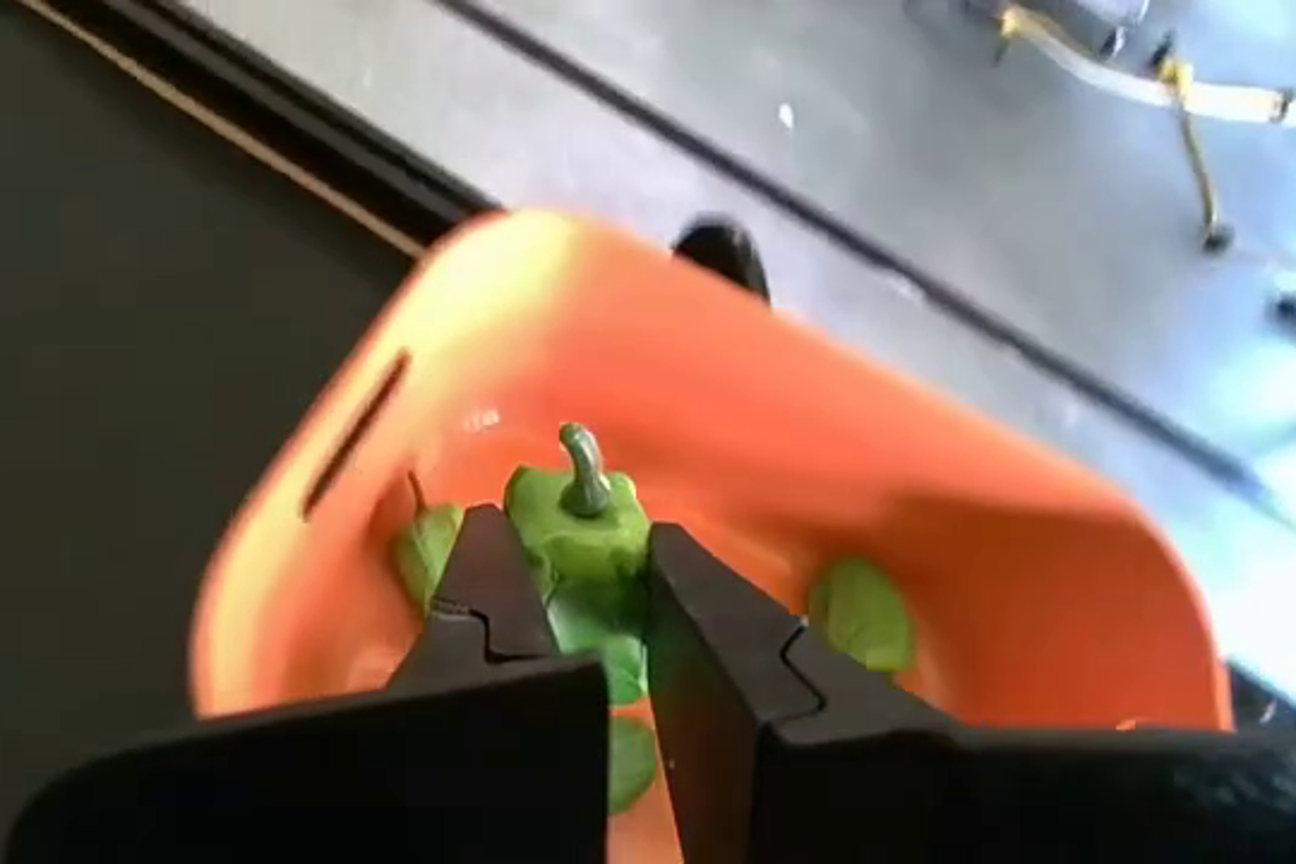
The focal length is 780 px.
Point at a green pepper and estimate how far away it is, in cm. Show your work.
Location: (860, 615)
Edge pixels: (827, 568), (905, 666)
Apparent span = √((905 − 827)² + (666 − 568)²) = 125 px
Actual span ≈ 3.8 cm
Depth = focal length × actual span / apparent span = 780 × 3.8 / 125 = 23.7 cm
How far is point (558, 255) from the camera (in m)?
0.209
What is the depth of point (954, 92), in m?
2.176
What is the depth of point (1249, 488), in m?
1.713
